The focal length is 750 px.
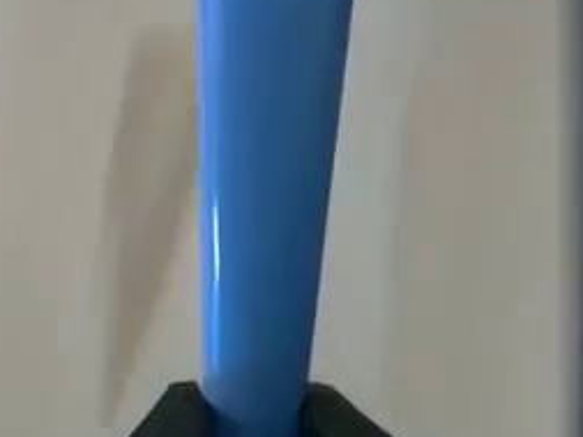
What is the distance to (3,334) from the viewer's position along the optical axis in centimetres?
20.0

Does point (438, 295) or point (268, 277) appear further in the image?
point (438, 295)

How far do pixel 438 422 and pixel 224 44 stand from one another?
0.526ft

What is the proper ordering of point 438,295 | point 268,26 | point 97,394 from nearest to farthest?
1. point 268,26
2. point 97,394
3. point 438,295

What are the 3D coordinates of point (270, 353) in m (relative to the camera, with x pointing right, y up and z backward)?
(-0.003, -0.016, -0.088)

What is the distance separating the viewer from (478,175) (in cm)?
23.4

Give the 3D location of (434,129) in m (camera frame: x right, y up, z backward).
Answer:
(0.042, 0.026, -0.238)

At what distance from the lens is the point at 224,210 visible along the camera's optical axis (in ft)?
0.269

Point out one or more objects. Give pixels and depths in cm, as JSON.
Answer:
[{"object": "blue handle", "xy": [273, 221], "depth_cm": 8.2}]

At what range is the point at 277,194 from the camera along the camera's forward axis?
0.265ft

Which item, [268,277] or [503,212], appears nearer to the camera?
[268,277]

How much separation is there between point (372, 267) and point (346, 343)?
24 mm

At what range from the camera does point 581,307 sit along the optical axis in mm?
226

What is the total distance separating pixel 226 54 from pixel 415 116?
17.0cm

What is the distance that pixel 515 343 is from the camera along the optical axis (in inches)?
8.63

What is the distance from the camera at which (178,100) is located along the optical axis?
23.0 centimetres

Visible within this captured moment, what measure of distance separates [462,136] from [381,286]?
0.054 metres

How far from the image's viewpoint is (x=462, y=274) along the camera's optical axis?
0.224m
